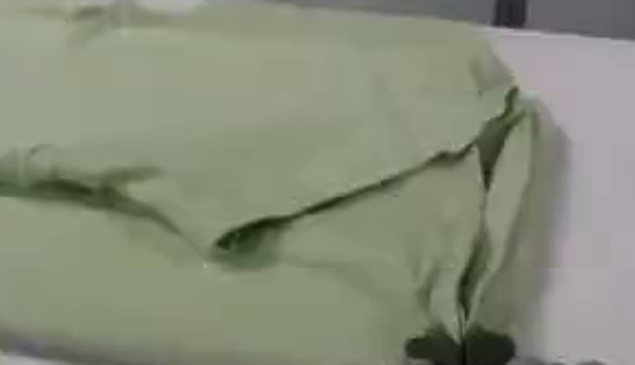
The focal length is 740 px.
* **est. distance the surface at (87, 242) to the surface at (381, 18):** 29.5 cm
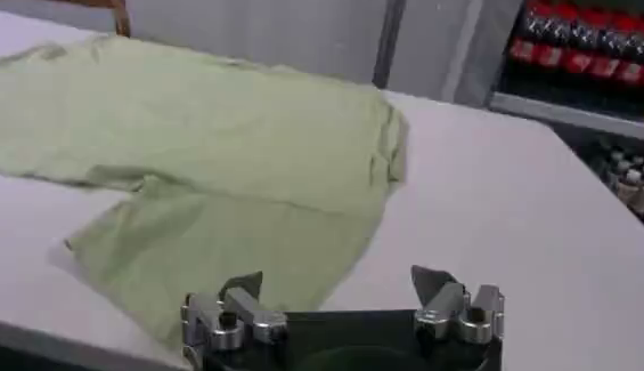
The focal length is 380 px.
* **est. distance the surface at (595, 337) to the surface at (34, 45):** 82.8 cm
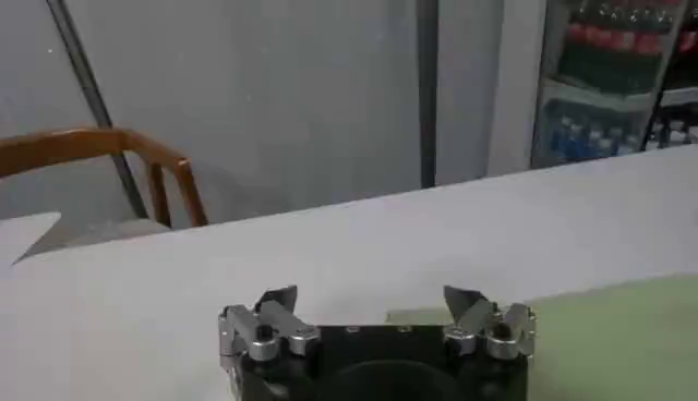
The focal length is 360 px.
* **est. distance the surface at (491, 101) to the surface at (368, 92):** 53.5 cm
